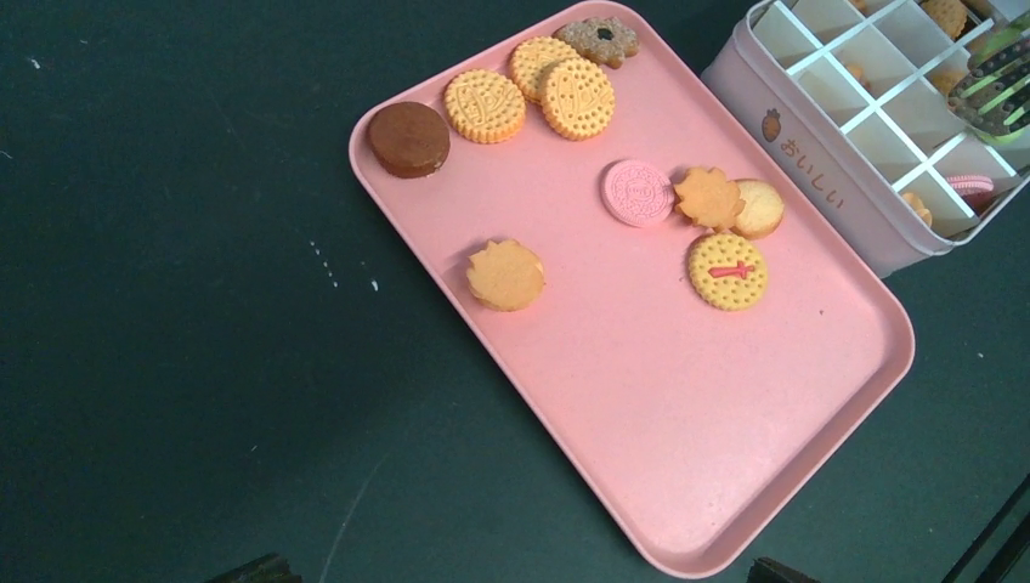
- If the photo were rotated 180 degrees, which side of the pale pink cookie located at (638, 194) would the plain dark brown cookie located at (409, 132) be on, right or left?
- Right
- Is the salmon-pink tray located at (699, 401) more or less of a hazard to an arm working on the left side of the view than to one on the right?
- Less
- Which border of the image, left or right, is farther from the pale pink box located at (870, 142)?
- Left
